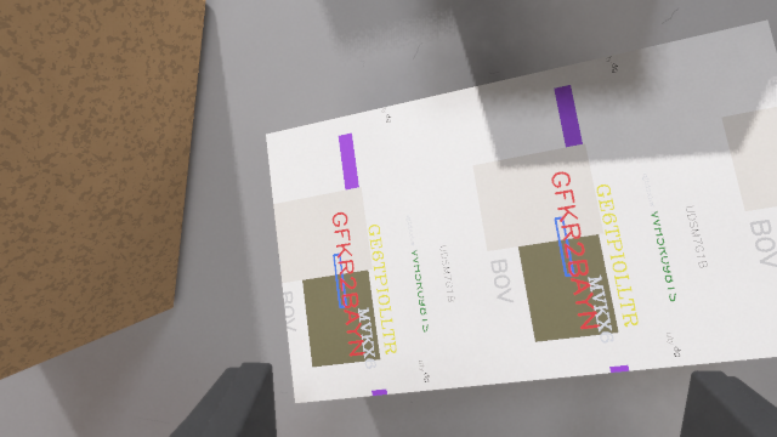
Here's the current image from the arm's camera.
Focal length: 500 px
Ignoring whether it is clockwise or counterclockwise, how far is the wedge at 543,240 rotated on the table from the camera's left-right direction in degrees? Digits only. 14
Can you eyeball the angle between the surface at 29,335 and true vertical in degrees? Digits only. 28
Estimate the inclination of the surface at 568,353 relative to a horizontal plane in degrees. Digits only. 32
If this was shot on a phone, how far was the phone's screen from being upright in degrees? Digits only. 63
